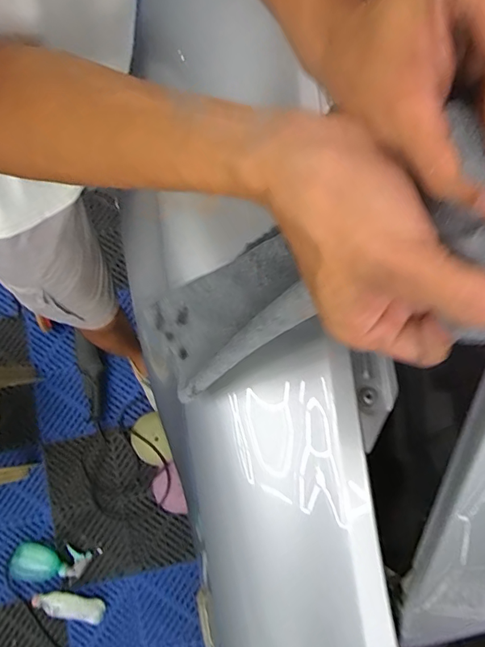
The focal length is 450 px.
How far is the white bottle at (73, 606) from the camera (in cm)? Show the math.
Edges: (31, 599), (105, 612)
Actual size ~ 19.9 cm
Size in pixels = sqrt((105 - 31)**2 + (612 - 599)**2) = 75 px
Depth = focal length * actual size / size in pixels = 450 * 19.9 / 75 = 119.4 cm
